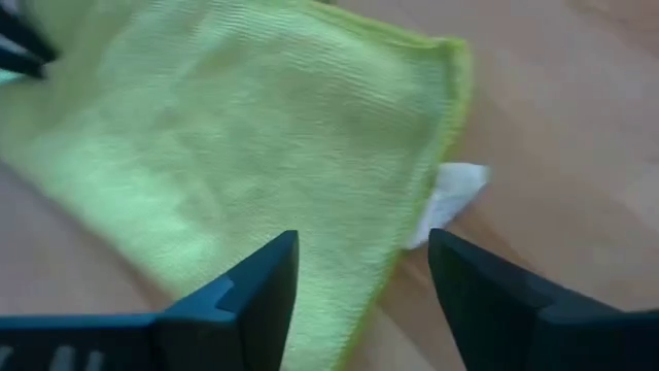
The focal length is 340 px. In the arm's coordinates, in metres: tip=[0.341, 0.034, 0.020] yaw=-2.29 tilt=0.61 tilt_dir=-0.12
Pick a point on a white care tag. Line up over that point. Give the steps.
White care tag: at (447, 201)
Where the gripper would land: (387, 242)
Gap right in the image ~ 0.023 m
Gap up in the image ~ 0.016 m
Image right, in the arm's axes = (cos(yaw), sin(yaw)) = (cos(-2.29), sin(-2.29)) = (-0.659, -0.752)
Image up, in the arm's axes = (-sin(yaw), cos(yaw)) = (0.752, -0.659)
Move = gap right * image right + gap up * image up = 0.023 * (-0.659, -0.752) + 0.016 * (0.752, -0.659) = (-0.003, -0.028) m
Goal = tip + move = (0.341, 0.034) + (-0.003, -0.028) = (0.338, 0.006) m
Distance to move = sqrt((-0.003)**2 + (-0.028)**2) = 0.028 m
Lined up before the move (within 0.02 m)? 0.028 >= 0.02, so no
